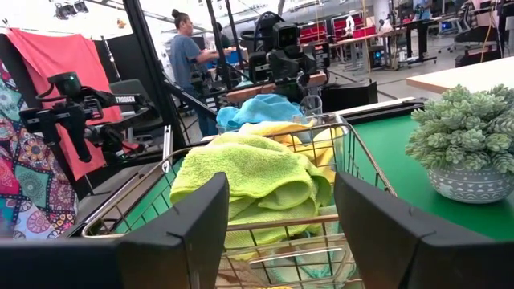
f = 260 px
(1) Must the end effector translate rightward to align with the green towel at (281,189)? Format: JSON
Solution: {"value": true}
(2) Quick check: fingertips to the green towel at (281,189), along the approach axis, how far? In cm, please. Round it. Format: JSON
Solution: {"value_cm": 16}
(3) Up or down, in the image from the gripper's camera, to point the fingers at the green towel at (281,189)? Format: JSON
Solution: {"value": "down"}
